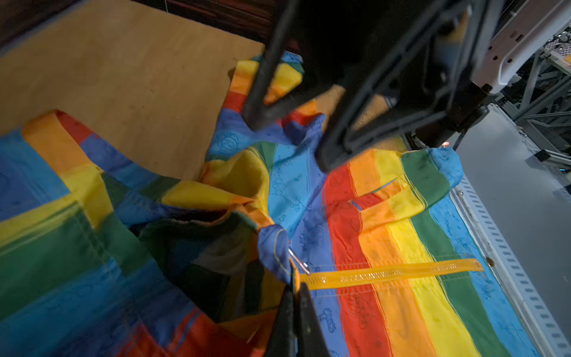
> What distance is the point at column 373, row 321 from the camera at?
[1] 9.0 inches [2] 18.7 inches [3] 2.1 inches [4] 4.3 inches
1
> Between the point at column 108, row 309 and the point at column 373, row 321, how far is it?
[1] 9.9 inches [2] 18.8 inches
1
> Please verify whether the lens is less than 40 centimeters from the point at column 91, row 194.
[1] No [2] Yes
2
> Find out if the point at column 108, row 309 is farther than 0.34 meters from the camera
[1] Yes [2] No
2
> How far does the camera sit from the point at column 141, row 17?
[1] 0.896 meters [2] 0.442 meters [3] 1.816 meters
2
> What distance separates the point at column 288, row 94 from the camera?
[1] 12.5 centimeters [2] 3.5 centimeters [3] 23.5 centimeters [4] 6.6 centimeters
1
